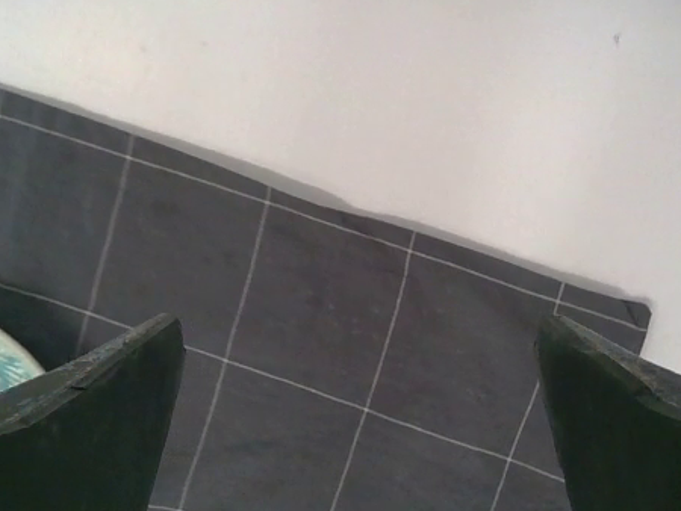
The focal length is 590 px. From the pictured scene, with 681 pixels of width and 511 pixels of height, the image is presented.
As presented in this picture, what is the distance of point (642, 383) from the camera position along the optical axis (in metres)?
0.095

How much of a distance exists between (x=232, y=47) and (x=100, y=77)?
81 mm

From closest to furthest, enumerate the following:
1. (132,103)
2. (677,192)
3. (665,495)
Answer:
(665,495)
(677,192)
(132,103)

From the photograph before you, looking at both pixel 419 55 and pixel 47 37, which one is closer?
pixel 419 55

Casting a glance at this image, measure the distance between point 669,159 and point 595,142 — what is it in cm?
4.2

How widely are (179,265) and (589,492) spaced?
0.280 m

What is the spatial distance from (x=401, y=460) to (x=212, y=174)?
198 mm

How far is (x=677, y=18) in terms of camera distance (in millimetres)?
316

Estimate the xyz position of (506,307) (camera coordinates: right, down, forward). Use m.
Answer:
(0.093, 0.029, 0.329)

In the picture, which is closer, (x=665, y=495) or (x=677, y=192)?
(x=665, y=495)

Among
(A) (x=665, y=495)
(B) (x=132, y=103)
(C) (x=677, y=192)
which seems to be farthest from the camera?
(B) (x=132, y=103)

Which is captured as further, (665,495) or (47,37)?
(47,37)

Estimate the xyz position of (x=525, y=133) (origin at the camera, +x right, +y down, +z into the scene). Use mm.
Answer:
(104, -68, 327)

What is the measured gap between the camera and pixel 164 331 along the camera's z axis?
0.446 ft

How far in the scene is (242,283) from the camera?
0.346 m

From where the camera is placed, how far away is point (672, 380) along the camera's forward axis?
97mm

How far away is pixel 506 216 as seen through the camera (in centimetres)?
33.0

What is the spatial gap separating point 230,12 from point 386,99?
104mm

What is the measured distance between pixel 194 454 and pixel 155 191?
0.516 feet

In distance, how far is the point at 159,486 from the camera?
35.6 cm

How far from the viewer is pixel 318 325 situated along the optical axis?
342 mm

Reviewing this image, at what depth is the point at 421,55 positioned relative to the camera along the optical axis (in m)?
0.332

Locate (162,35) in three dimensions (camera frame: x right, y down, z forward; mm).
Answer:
(-104, -129, 349)
